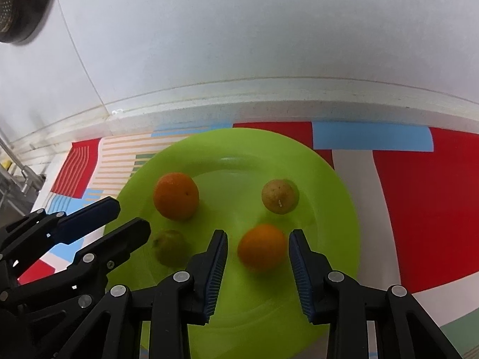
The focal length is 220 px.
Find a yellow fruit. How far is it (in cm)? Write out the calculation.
Position in the image: (279, 196)
Edge pixels: (269, 182), (289, 211)
Span in the image = sqrt((289 - 269)**2 + (211 - 182)**2) = 35 px
Physical span ~ 2.8 cm
Depth = focal length * physical span / span in the image = 220 * 2.8 / 35 = 17.6 cm
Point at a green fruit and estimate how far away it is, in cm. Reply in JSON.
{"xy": [171, 249], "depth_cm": 14.9}
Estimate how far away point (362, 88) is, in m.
0.202
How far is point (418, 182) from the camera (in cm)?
18.0
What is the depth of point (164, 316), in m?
0.053
